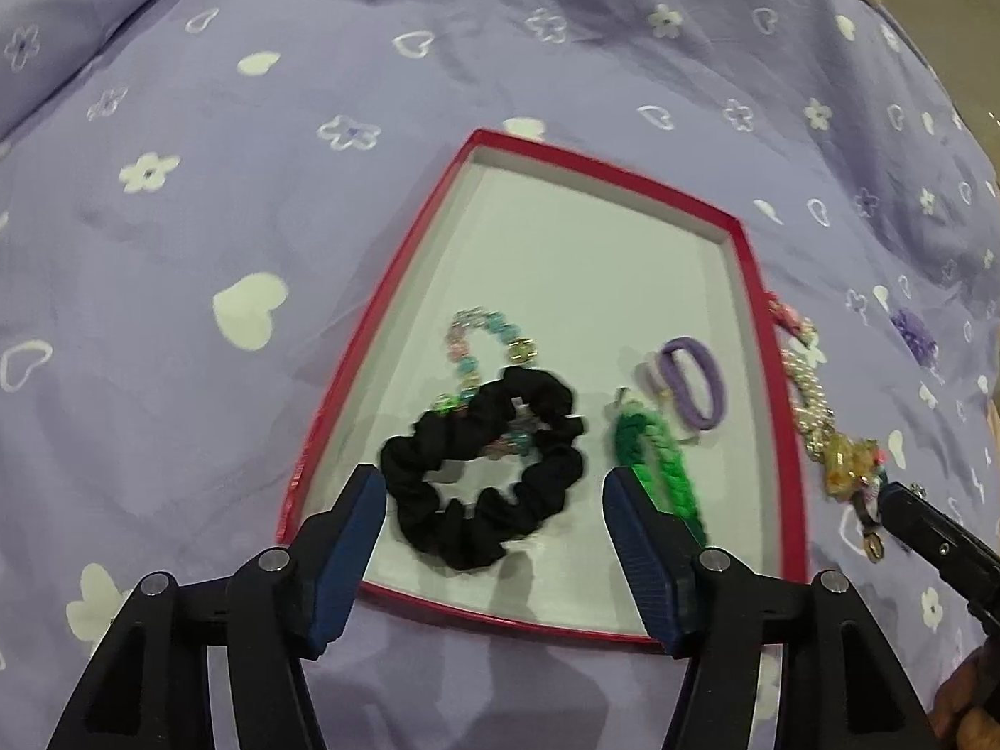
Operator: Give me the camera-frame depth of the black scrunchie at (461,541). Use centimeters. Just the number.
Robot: 14
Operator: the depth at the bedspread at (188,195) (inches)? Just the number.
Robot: 8
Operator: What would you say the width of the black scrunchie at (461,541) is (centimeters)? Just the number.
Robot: 5
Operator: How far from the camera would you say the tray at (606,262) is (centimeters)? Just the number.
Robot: 26
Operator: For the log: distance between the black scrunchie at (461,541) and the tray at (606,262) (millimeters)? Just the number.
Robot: 192
